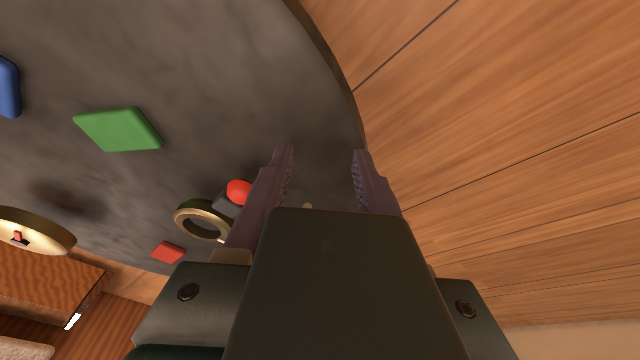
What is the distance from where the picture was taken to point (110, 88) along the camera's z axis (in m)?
0.177

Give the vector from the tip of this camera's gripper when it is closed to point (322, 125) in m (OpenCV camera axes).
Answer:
(0.000, -0.025, 0.010)

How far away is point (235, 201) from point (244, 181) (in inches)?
0.70

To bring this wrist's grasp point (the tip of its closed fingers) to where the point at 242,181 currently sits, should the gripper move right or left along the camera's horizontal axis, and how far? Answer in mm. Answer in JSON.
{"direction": "left", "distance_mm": 61}

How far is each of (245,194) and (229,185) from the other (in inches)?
0.58

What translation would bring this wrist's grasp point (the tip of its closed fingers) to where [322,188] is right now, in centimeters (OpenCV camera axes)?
(0.0, 2.5, 6.1)

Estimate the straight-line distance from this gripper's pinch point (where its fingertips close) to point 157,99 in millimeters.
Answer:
136

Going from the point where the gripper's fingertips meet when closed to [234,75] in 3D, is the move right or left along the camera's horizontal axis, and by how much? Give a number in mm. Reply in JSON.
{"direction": "left", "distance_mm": 61}

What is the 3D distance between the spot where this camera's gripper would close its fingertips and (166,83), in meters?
0.126

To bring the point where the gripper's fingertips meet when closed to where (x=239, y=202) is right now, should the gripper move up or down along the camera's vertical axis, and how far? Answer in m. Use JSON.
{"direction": "down", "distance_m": 0.034}

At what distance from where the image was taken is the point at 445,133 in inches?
26.52

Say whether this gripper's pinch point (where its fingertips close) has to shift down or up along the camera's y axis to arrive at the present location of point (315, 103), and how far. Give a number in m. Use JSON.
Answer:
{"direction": "up", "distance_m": 0.038}

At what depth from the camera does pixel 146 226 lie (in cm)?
32.8

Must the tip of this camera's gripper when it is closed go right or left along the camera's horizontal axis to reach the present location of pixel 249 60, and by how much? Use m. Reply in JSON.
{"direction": "left", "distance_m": 0.048}

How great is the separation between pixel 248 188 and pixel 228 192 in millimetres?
16

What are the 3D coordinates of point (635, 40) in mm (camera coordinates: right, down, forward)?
(648, -286, 475)

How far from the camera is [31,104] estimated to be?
0.197m

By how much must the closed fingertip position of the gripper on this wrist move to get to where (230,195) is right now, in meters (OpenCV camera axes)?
(-0.070, 0.029, 0.008)

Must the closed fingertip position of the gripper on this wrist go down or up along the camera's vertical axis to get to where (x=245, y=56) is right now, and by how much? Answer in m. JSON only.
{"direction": "up", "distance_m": 0.062}

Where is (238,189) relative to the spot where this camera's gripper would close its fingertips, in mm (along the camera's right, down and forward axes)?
(-63, 24, 5)
